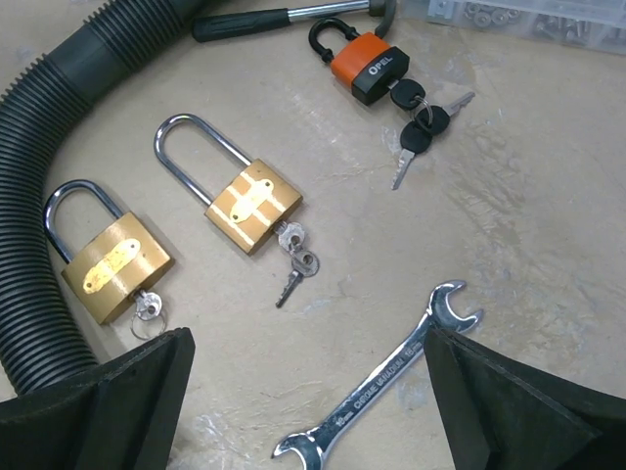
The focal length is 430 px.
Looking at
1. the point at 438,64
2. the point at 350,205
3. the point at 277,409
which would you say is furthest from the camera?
the point at 438,64

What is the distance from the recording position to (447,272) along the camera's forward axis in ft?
0.962

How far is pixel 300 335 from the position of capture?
0.291m

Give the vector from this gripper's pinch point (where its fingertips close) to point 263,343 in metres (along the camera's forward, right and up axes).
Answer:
(0.146, -0.032, -0.037)

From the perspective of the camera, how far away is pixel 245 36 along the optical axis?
354mm

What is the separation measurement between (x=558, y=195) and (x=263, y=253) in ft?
0.706

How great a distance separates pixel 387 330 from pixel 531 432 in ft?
0.696

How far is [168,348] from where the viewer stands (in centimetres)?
12.3

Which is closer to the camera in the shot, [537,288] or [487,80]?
[537,288]

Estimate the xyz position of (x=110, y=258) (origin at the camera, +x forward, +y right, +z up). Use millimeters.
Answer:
(297, -142, -16)

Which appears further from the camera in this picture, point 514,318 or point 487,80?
point 487,80

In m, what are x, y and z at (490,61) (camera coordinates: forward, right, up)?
(0.331, 0.139, 0.136)

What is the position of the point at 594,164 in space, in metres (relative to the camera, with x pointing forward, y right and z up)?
(0.304, 0.203, 0.051)

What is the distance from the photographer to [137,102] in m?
0.347

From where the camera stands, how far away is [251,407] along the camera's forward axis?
0.282m

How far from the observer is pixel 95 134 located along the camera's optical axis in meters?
0.343

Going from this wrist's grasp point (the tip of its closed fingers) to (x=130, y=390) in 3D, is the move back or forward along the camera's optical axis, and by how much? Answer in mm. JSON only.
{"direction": "back", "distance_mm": 50}

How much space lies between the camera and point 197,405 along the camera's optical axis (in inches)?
11.21

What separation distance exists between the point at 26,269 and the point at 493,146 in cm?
34.0

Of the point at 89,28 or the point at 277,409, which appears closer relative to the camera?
the point at 277,409

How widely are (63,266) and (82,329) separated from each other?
51 millimetres

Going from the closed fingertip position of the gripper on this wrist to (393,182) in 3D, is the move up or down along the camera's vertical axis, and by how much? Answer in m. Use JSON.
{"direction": "up", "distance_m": 0.076}

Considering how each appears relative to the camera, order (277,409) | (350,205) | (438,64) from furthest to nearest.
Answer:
(438,64), (350,205), (277,409)

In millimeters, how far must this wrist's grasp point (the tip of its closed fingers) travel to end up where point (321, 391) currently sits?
150

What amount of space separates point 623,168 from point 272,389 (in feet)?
0.961

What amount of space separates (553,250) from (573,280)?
0.078ft

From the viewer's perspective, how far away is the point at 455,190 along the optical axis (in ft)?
1.009
